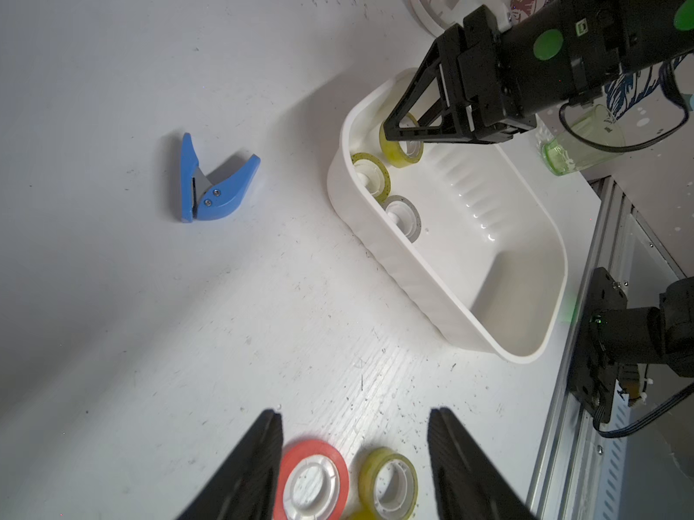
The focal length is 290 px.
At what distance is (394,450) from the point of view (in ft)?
0.788

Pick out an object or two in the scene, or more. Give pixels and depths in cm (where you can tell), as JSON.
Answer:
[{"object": "red roll", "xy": [311, 482], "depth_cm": 20.9}, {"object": "green glass", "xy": [579, 148]}, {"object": "yellowish transparent tape roll", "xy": [401, 148]}]

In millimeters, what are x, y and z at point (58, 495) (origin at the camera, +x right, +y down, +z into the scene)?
(-150, 115, 160)

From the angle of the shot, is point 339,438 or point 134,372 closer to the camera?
point 134,372

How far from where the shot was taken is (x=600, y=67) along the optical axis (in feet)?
0.514

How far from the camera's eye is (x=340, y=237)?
10.41 inches

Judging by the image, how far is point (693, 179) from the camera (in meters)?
0.471

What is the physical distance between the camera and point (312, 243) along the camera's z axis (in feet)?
0.824

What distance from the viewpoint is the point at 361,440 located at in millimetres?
231

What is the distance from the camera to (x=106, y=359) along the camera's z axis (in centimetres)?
18.0

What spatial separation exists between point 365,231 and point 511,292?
18.8 centimetres

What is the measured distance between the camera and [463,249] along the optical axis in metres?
0.323

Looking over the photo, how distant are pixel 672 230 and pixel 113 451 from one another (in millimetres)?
855

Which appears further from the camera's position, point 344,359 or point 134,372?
point 344,359

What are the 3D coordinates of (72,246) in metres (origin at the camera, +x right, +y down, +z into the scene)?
(-0.168, -0.008, 0.186)

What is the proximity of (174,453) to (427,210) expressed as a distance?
0.281 meters

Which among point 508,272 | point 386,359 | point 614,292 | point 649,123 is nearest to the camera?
point 386,359

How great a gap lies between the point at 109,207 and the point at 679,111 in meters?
0.735
